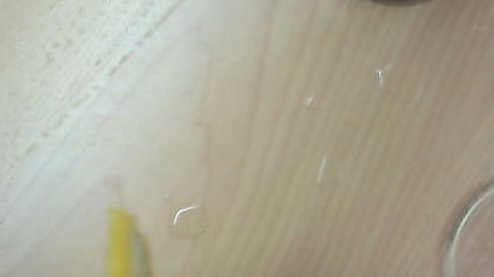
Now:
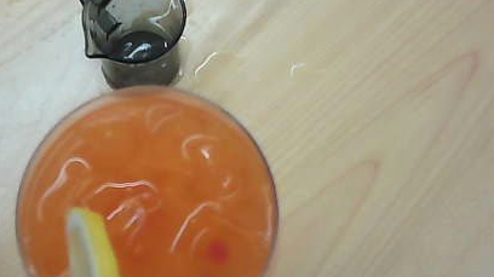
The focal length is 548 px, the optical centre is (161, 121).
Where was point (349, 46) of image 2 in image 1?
out of view
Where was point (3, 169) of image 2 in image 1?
[228, 170]
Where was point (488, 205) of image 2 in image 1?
out of view
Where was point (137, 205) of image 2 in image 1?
out of view
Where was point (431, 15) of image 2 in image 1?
out of view
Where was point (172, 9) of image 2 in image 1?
out of view
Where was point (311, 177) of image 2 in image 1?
out of view
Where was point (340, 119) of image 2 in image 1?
out of view
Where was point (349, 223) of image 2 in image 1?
out of view
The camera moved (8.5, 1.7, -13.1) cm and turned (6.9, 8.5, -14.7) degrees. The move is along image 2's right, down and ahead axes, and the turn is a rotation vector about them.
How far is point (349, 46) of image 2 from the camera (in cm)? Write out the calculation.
Same point in image 1: out of view, so can't triangulate
Estimated depth ≈ 36.6 cm
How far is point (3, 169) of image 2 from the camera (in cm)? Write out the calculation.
Same point in image 1: (228, 170)
Lens distortion: small
Without the rotation = (228, 170) rotated by (-6.9, -8.5, 14.7) degrees = (124, 242)
Parallax in x = 124 - 3 = 121 px
Pixels from centre = 124 - 161 = -37 px
Depth = (focal length · move right - pixels from centre · move ahead) / parallax = (548 · 8.5 - (-37) · (-13.1)) / 121 = (4658 - 484.7) / 121 = 4173.3 / 121 = 34.5 cm
